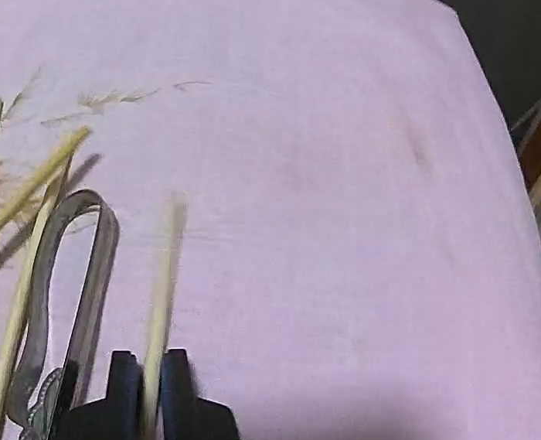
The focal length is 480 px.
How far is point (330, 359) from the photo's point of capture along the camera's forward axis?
0.135m

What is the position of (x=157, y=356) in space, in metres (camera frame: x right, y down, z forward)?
(-0.031, 0.038, 0.126)

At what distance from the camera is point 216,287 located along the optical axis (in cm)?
14.5

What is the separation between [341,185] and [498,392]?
9.2 centimetres

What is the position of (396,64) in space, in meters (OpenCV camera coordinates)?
(0.071, -0.081, 0.240)

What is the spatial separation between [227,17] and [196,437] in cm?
22.0

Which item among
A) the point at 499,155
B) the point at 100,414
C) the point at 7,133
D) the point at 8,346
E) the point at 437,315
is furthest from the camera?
the point at 499,155

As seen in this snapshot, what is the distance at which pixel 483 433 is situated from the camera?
0.408 feet

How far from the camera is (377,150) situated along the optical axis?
19.3cm

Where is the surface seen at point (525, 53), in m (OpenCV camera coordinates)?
(0.618, -0.377, 0.949)

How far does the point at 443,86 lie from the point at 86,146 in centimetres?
18.1

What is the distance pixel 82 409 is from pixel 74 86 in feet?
0.504

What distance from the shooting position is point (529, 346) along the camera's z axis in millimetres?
145

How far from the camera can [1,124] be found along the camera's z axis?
0.572ft

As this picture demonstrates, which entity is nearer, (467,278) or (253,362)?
(253,362)

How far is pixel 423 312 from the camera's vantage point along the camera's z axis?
14.8 centimetres

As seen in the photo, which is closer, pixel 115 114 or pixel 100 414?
pixel 100 414

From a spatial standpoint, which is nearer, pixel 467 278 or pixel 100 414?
pixel 100 414

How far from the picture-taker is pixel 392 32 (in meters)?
0.264

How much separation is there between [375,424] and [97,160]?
0.134m

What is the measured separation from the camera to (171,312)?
0.449 ft

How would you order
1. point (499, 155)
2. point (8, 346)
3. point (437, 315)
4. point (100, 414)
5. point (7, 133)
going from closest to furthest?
point (100, 414) → point (8, 346) → point (437, 315) → point (7, 133) → point (499, 155)

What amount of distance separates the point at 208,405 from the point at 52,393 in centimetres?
5.0
